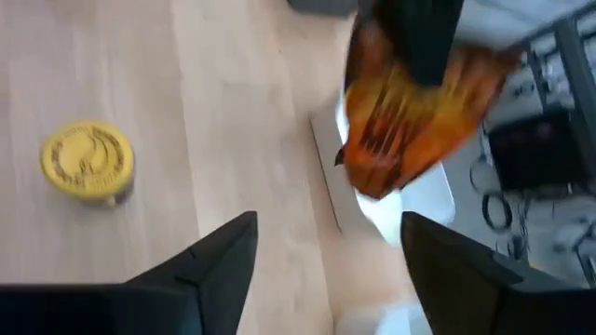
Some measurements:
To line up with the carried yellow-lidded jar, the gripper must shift left.
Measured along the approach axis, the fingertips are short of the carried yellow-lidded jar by 7.8 centimeters.
